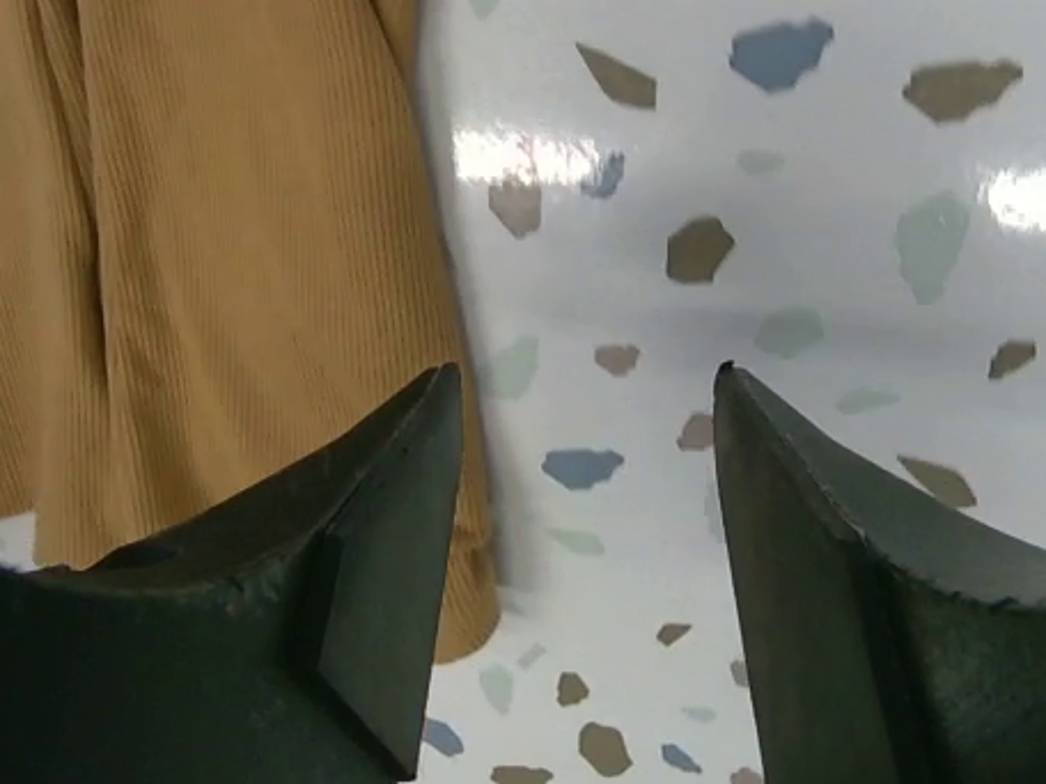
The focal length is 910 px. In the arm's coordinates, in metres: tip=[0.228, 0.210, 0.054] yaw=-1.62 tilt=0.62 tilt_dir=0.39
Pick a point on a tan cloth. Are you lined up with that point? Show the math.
Tan cloth: pixel (145, 262)
Going straight down, the gripper lands at: (649, 302)
Error right in the image ≈ -0.122 m
Error up in the image ≈ 0.001 m
Image right, in the arm's axes = (cos(yaw), sin(yaw)) = (cos(-1.62), sin(-1.62)) = (-0.049, -0.999)
Image up, in the arm's axes = (-sin(yaw), cos(yaw)) = (0.999, -0.049)
Move = error right · image right + error up · image up = -0.122 · (-0.049, -0.999) + 0.001 · (0.999, -0.049) = (0.007, 0.122) m
Goal = tip + move = (0.228, 0.210) + (0.007, 0.122) = (0.235, 0.332) m
Distance to move = √(0.007² + 0.122²) = 0.122 m
Lined up (within 0.02 m)? 0.122 ≥ 0.02, so no
